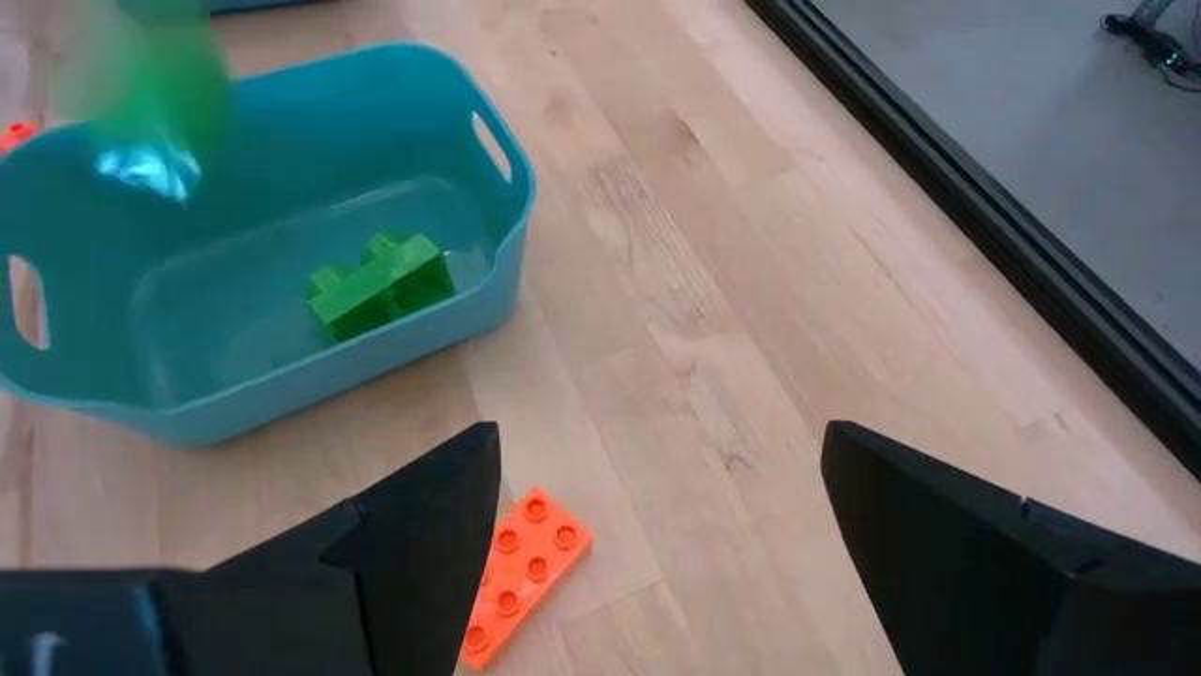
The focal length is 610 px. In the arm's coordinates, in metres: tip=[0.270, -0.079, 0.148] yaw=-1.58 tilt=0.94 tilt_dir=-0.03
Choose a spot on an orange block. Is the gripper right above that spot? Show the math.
Orange block: at (528, 566)
Where the gripper would land: (620, 605)
Offset right in the picture: about -0.035 m
Offset up in the picture: about 0.010 m
Picture right, in the arm's axes = (cos(yaw), sin(yaw)) = (cos(-1.58), sin(-1.58)) = (-0.009, -1.000)
Picture up, in the arm's axes = (-sin(yaw), cos(yaw)) = (1.000, -0.009)
Move = offset right * picture right + offset up * picture up = -0.035 * (-0.009, -1.000) + 0.010 * (1.000, -0.009) = (0.010, 0.035) m
Target = tip + move = (0.270, -0.079) + (0.010, 0.035) = (0.280, -0.044) m
Distance to move = sqrt(0.010^2 + 0.035^2) = 0.036 m
Lined up (within 0.02 m)? 0.036 >= 0.02, so no
